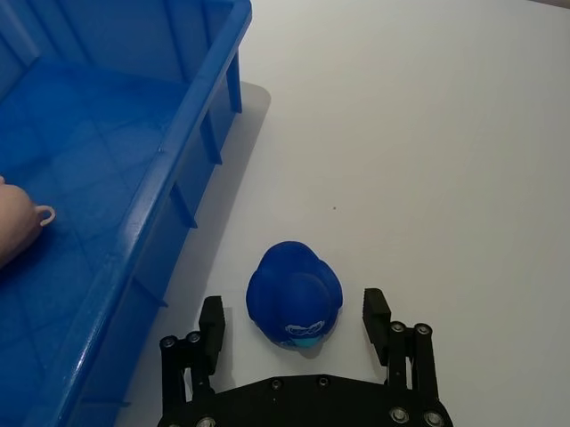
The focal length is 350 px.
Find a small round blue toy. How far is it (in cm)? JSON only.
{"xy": [294, 298], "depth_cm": 14.9}
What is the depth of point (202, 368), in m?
0.137
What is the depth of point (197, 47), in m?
0.227
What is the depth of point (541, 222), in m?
0.223
